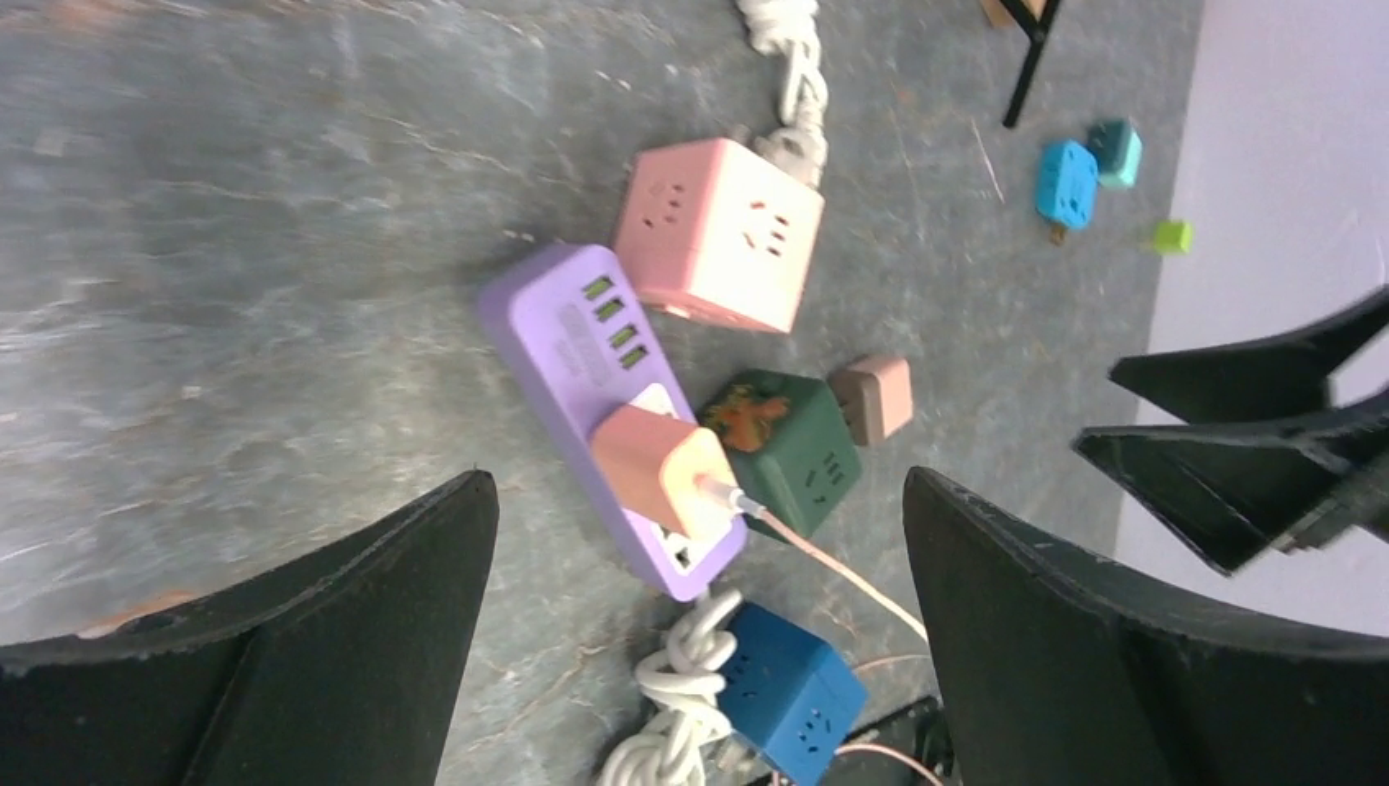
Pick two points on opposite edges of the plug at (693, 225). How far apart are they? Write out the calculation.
Real size ≈ 7.8 cm
Edge pixels: (624, 208), (810, 254)
Size in pixels = √((810 - 624)² + (254 - 208)²) = 192 px
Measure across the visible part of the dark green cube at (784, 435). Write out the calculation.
Real size ≈ 7.6 cm
Edge pixels: (729, 383), (845, 493)
Size in pixels = √((845 - 729)² + (493 - 383)²) = 160 px
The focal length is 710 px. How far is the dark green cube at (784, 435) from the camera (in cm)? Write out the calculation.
Distance from the camera = focal length · real size / size in pixels = 710 · 7.6 / 160 = 33.7 cm
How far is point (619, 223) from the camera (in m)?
0.297
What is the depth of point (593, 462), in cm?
27.2
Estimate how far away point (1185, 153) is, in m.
0.728
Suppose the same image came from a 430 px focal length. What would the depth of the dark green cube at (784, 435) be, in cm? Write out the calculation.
Distance from the camera = focal length · real size / size in pixels = 430 · 7.6 / 160 = 20.4 cm
